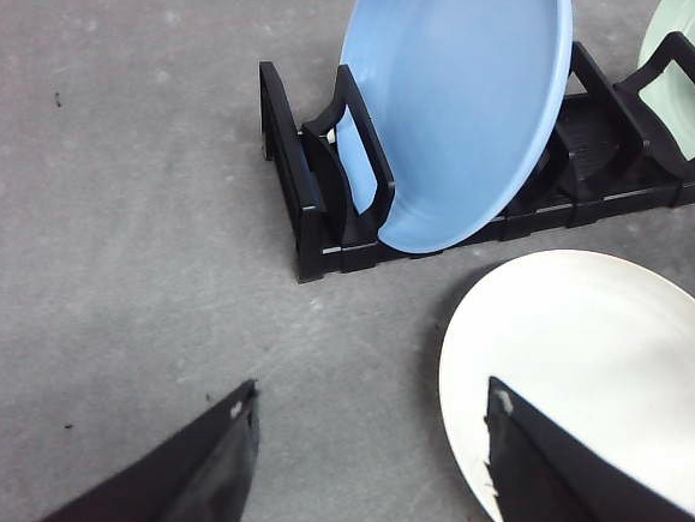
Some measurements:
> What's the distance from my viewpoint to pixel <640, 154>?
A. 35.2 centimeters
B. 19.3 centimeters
A. 35.2 centimeters
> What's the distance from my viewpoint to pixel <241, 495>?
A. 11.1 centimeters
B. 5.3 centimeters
A. 11.1 centimeters
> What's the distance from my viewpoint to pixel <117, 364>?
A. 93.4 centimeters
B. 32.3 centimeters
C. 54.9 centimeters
B. 32.3 centimeters
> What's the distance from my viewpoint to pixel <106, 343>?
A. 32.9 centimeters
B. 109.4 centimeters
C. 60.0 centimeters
A. 32.9 centimeters
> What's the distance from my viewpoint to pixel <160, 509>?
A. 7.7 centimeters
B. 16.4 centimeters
A. 7.7 centimeters
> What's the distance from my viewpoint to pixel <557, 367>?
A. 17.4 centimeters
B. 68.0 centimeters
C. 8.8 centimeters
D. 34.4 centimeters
D. 34.4 centimeters
